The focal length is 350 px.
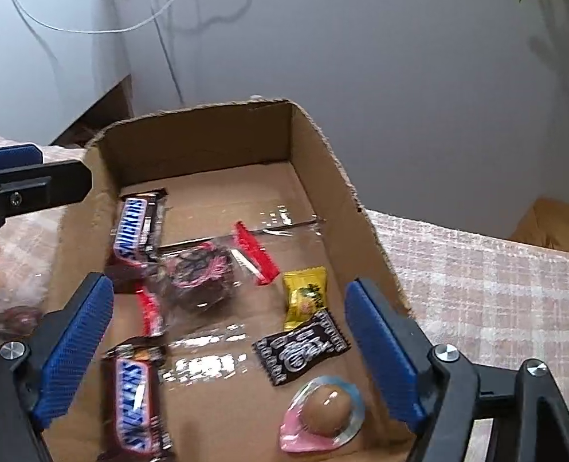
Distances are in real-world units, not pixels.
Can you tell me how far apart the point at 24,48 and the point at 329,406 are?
2.024 ft

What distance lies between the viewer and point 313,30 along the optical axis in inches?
20.52

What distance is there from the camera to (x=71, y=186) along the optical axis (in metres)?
0.12

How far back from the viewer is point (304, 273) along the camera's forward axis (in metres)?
0.23

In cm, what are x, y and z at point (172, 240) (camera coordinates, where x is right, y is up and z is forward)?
(-8.0, -0.8, 24.5)

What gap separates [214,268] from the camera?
202mm

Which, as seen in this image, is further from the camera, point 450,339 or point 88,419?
point 450,339

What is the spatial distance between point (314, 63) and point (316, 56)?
0.046 feet

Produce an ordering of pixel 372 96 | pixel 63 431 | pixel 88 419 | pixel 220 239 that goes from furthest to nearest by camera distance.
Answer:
pixel 372 96, pixel 220 239, pixel 88 419, pixel 63 431

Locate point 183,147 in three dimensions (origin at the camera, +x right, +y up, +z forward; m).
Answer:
(-0.082, 0.067, 0.272)

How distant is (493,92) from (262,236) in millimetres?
516

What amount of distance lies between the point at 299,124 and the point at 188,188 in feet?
0.34

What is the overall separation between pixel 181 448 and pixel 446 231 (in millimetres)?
238

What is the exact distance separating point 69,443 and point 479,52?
66.5 cm

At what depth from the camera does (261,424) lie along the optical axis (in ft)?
0.56

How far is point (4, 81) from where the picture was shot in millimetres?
380

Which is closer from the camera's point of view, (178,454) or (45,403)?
(45,403)

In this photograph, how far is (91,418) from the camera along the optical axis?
5.81 inches

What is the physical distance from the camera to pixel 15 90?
40.7cm

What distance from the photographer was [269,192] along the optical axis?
0.916ft

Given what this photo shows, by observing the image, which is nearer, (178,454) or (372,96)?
(178,454)

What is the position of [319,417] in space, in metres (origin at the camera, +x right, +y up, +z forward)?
(0.021, -0.095, 0.162)

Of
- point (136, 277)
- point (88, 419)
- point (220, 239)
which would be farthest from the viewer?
point (220, 239)
